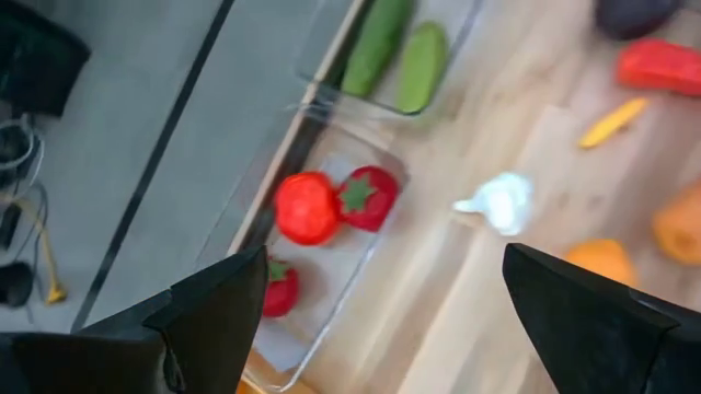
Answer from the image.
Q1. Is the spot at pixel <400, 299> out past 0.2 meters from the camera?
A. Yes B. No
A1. A.

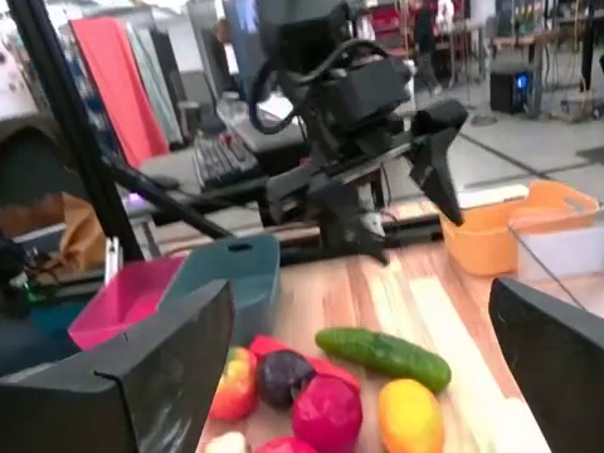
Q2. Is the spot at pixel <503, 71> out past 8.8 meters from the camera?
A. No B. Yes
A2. A.

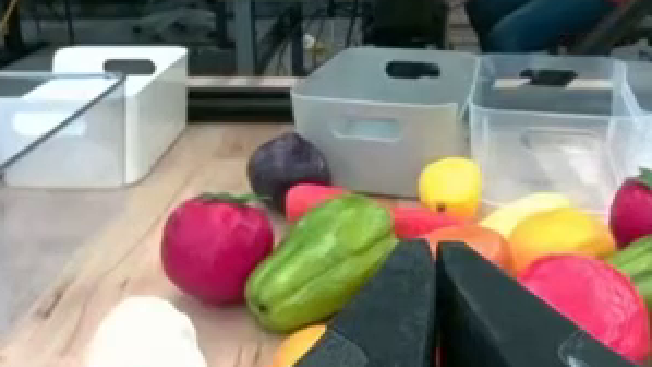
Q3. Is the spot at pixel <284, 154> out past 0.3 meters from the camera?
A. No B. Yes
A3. B.

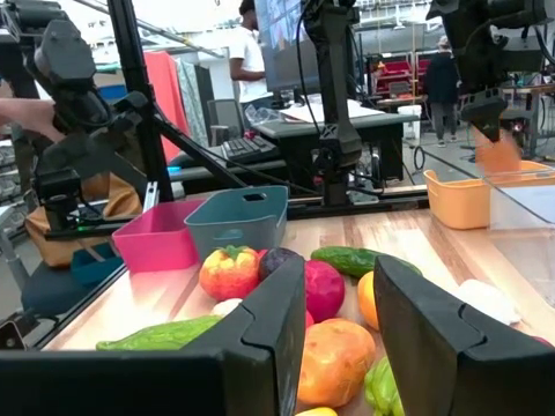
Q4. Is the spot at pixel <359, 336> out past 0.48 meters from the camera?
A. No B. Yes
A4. A.

